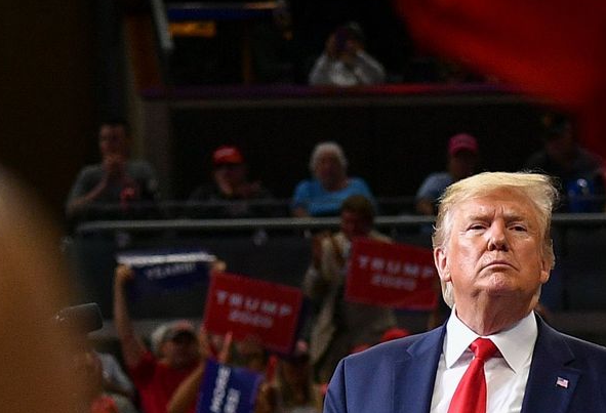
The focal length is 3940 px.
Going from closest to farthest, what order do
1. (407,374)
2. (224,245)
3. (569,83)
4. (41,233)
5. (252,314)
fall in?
(41,233) < (569,83) < (407,374) < (252,314) < (224,245)

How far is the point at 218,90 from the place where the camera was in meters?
25.3

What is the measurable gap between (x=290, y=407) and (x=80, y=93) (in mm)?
20435

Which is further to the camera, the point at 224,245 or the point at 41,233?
the point at 224,245

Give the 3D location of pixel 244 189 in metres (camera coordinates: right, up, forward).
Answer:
(-0.33, 0.10, 22.24)

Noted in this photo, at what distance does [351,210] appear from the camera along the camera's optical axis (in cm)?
1892

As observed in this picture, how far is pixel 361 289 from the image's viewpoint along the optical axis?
702 inches

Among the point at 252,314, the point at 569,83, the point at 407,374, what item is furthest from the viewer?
the point at 252,314

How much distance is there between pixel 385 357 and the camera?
24.2 ft

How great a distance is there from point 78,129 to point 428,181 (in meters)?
15.1

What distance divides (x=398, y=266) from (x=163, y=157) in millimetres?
7382

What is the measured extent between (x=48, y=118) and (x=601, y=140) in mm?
34824

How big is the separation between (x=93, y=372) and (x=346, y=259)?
5132 millimetres

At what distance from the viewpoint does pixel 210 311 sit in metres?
16.8

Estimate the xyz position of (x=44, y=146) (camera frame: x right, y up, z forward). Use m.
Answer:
(-2.40, 0.56, 36.63)

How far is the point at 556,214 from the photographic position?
21061 millimetres

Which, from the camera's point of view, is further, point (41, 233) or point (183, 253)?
point (183, 253)

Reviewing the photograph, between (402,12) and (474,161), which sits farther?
(474,161)

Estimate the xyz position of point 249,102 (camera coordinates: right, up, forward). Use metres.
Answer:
(-0.34, 0.66, 25.16)

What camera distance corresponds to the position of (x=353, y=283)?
17812mm

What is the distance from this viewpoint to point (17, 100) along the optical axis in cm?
3668

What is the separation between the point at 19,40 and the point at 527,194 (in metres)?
29.2

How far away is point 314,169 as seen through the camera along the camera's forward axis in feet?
70.5
